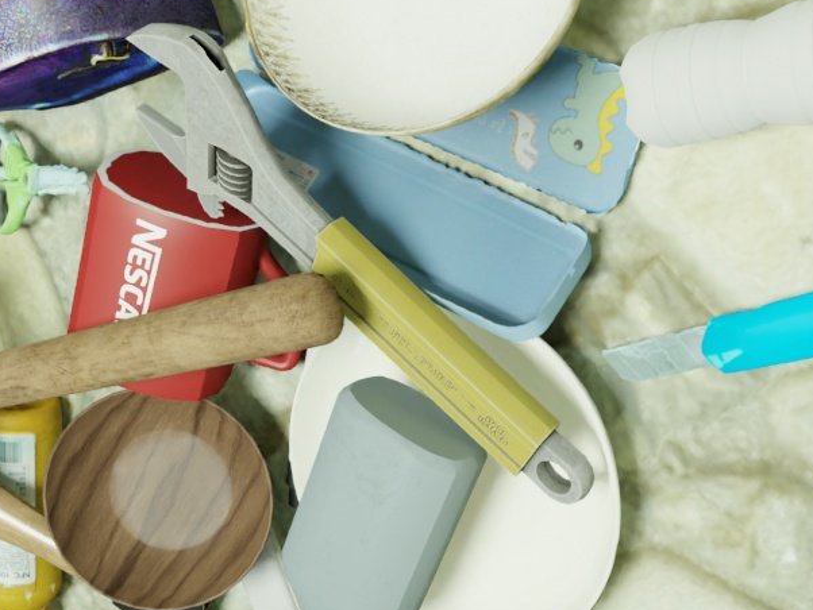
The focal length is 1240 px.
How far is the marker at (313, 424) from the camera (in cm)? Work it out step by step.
Edge pixels: (355, 328), (294, 505)
Actual size parallel to the image plane ≈ 9.7 cm
Size in pixels = √((355 − 294)² + (505 − 328)²) = 187 px
Distance = focal length × actual size / size in pixels = 1240 × 9.7 / 187 = 64.3 cm
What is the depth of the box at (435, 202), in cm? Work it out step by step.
Edge pixels: (273, 146), (639, 146)
Actual size parallel to the image plane ≈ 16.4 cm
Size in pixels = 639 − 273 = 366 px
Distance = focal length × actual size / size in pixels = 1240 × 16.4 / 366 = 55.6 cm
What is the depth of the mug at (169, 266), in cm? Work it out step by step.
Edge pixels: (232, 207), (134, 392)
Actual size parallel to the image plane ≈ 10.5 cm
Size in pixels = √((232 − 134)² + (392 − 207)²) = 209 px
Distance = focal length × actual size / size in pixels = 1240 × 10.5 / 209 = 62.3 cm
